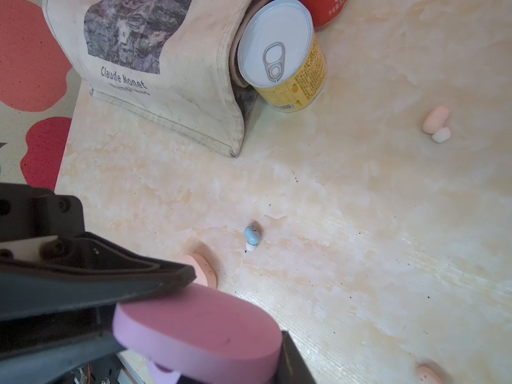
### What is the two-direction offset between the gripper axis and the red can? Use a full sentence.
To center the red can on the tool axis, the gripper moves 8.2 cm right and 14.2 cm up.

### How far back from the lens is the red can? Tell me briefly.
The red can is at a depth of 24.6 cm.

